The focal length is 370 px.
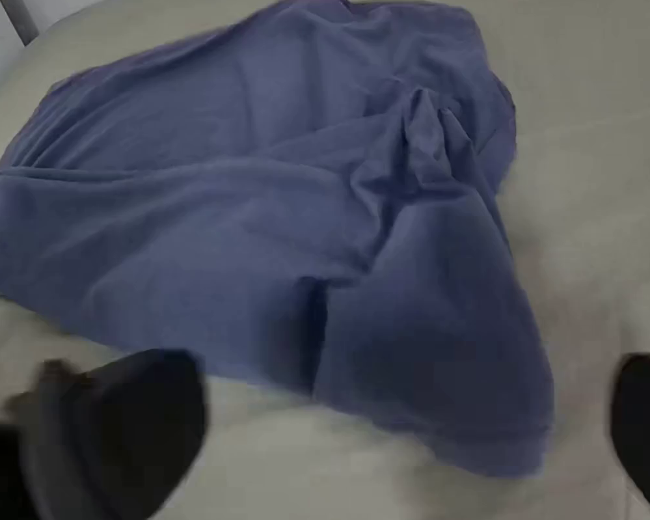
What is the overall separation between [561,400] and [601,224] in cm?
8.9

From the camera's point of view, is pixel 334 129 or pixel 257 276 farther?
pixel 334 129

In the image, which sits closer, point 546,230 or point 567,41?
point 546,230

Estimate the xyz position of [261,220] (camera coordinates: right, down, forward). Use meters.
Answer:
(-0.040, -0.024, 0.235)

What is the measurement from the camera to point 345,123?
0.252m

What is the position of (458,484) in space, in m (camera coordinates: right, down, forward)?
(0.045, 0.091, 0.125)

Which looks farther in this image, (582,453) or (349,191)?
(349,191)

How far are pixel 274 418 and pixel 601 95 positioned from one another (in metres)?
0.268

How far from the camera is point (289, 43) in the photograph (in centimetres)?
27.3

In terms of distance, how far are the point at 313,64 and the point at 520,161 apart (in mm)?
186

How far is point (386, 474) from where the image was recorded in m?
0.137

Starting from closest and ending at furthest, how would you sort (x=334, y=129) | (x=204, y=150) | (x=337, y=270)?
(x=337, y=270) → (x=334, y=129) → (x=204, y=150)

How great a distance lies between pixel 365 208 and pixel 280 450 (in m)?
0.138

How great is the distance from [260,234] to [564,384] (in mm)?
184

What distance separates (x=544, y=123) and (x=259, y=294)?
0.653 ft

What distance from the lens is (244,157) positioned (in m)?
0.261

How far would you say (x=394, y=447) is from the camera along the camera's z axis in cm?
14.5

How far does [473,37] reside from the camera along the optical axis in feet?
0.818

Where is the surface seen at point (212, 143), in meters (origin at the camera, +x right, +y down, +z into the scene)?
(-0.091, -0.086, 0.275)

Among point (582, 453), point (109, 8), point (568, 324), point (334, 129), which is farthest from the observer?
point (109, 8)

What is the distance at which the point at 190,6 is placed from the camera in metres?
0.488

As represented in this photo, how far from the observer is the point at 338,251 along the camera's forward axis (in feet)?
0.698

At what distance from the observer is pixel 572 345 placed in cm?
13.1
